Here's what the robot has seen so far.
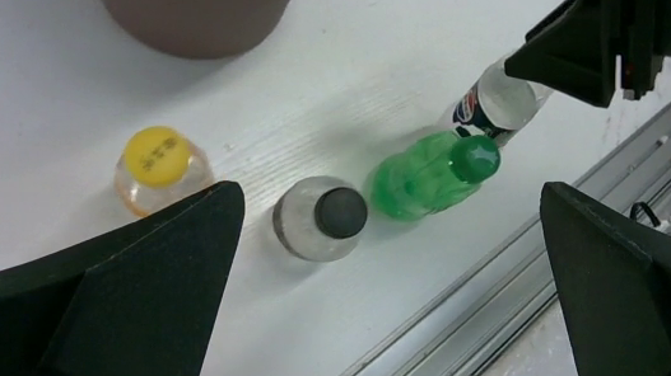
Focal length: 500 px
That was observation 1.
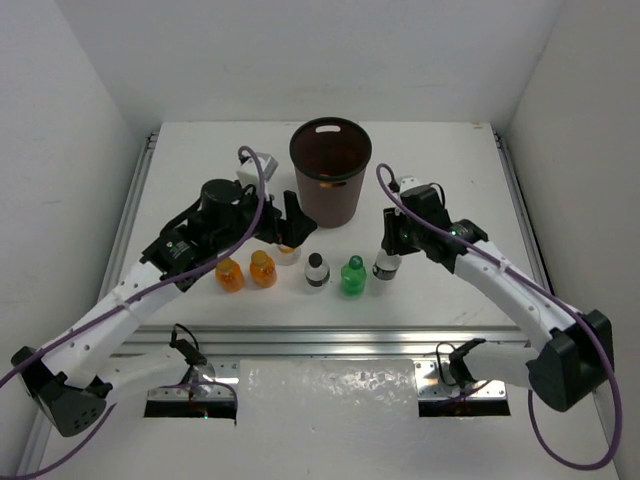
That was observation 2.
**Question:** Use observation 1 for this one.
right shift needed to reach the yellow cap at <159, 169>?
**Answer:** No

